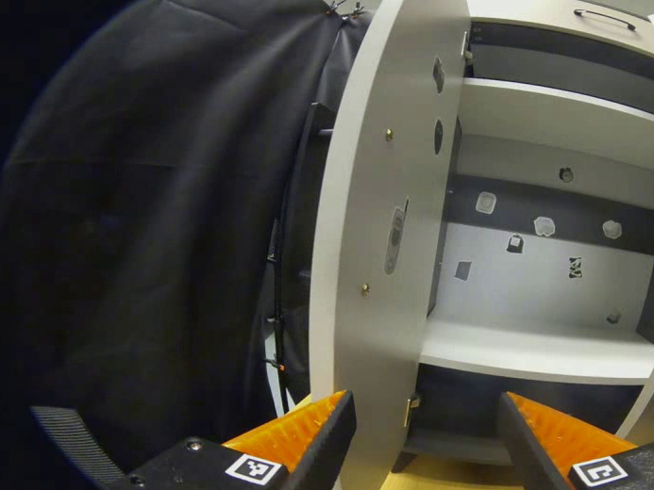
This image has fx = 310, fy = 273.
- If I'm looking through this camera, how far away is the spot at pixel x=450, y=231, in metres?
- ~0.592 metres
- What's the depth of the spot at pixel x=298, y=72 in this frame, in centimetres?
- ~71.4 centimetres
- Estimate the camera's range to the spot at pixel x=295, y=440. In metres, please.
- ~0.093 metres
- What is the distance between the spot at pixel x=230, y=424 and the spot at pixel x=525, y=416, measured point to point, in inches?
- ~33.7 inches
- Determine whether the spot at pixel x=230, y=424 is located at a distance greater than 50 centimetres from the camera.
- yes
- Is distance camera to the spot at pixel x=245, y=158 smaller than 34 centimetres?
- no
